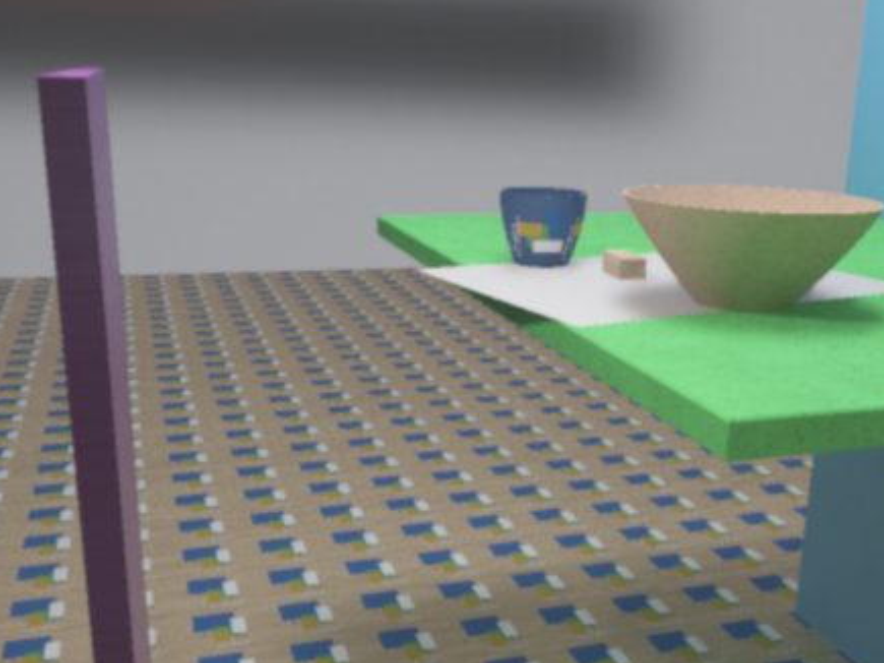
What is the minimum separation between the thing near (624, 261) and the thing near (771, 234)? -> 56 millimeters
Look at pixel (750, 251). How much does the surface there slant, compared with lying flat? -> 54 degrees
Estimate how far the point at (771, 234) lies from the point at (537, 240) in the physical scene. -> 328 millimeters
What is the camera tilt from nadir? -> 77 degrees
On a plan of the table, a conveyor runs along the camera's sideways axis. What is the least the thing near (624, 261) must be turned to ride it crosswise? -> 11 degrees
